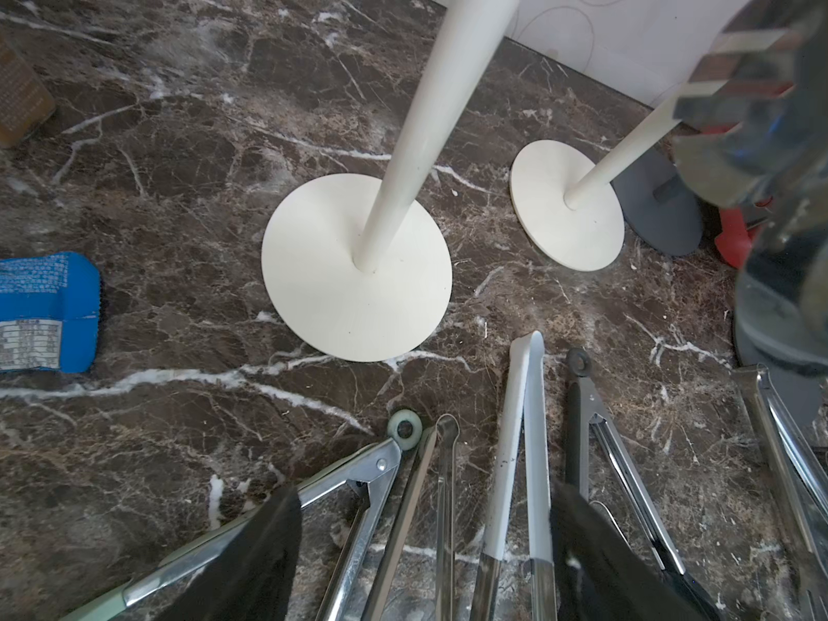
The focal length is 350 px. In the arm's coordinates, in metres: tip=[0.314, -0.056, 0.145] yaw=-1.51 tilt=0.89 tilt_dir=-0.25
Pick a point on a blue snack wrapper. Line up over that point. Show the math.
Blue snack wrapper: pixel (16, 311)
Where the gripper would land: (352, 476)
Gap right in the picture ≈ -0.172 m
Gap up in the picture ≈ 0.074 m
Picture right, in the arm's axes = (cos(yaw), sin(yaw)) = (cos(-1.51), sin(-1.51)) = (0.061, -0.998)
Picture up, in the arm's axes = (-sin(yaw), cos(yaw)) = (0.998, 0.061)
Move = gap right * picture right + gap up * picture up = -0.172 * (0.061, -0.998) + 0.074 * (0.998, 0.061) = (0.063, 0.176) m
Target = tip + move = (0.314, -0.056) + (0.063, 0.176) = (0.377, 0.120) m
Length of the move = sqrt(0.063^2 + 0.176^2) = 0.187 m
Lined up before the move (within 0.02 m)? 0.187 >= 0.02, so no
